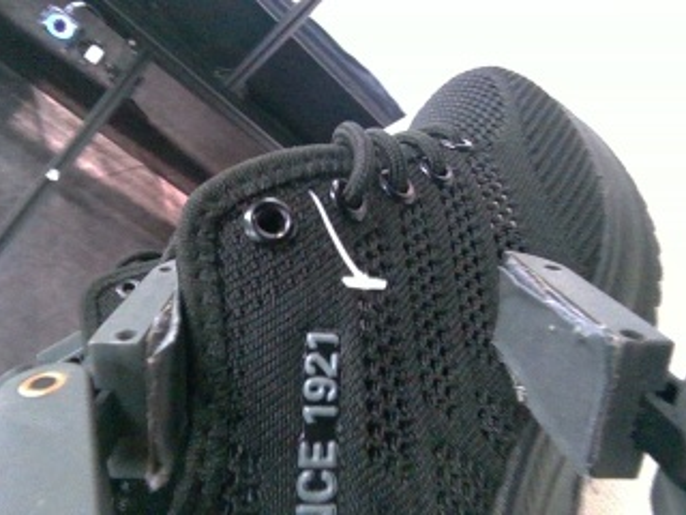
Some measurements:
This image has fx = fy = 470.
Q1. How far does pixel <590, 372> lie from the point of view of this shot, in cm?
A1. 7.3 cm

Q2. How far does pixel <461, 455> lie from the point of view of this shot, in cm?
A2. 8.8 cm

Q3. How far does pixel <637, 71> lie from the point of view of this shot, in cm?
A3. 45.4 cm

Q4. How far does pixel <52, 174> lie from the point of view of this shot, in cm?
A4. 111.5 cm

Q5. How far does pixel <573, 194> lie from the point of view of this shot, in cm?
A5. 12.3 cm

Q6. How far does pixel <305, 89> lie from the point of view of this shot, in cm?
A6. 135.3 cm

